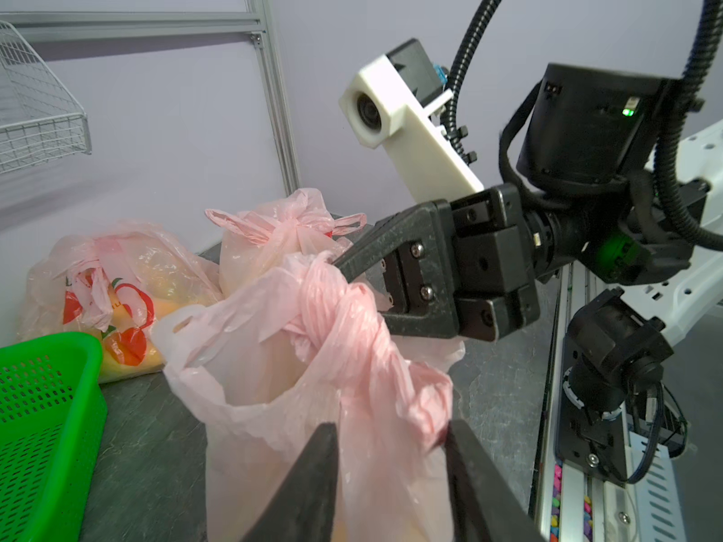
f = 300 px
Is the camera closer to the spot at (100, 404) than to the spot at (320, 137)?
1. No 2. Yes
Answer:
2
Checking: how far is the spot at (176, 511) from my camera right now?
1. 335 mm 2. 202 mm
Answer:
1
Estimate depth: the spot at (195, 20).
1. 1258 mm 2. 580 mm
Answer:
2
Checking: how far is the spot at (98, 240) from my camera right now?
1. 886 mm 2. 240 mm 3. 125 mm 4. 461 mm
Answer:
4
